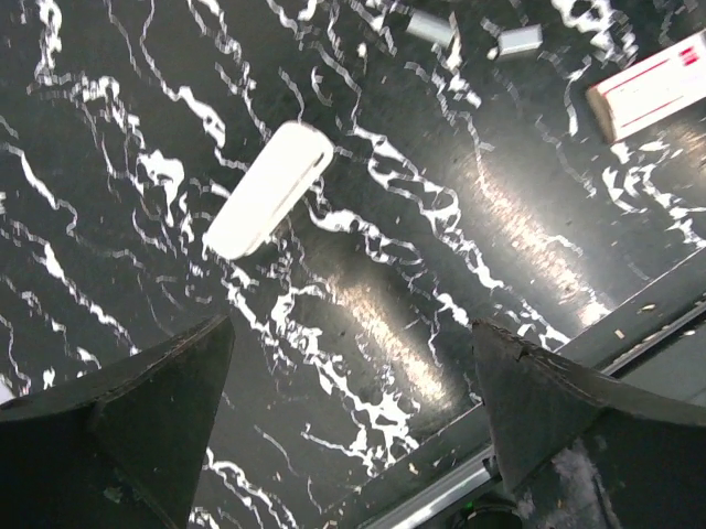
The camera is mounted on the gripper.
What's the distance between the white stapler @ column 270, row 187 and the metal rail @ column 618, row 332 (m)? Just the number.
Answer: 0.268
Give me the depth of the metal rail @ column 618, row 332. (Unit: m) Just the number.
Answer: 0.312
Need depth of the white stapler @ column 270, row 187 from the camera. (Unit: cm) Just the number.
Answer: 27.4
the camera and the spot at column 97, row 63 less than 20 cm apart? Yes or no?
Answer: No
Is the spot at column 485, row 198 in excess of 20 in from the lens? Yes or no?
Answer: No
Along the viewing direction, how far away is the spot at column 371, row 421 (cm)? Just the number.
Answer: 33.6
